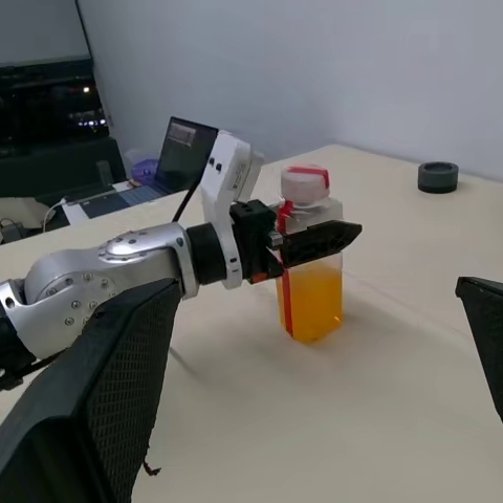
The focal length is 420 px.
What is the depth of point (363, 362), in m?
0.359
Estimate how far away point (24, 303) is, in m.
0.258
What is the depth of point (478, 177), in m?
0.685
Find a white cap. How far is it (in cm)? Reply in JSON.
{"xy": [305, 183], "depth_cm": 31.6}
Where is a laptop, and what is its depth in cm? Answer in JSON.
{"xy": [189, 144], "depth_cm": 101.2}
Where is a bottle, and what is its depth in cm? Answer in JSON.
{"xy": [309, 287], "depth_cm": 36.1}
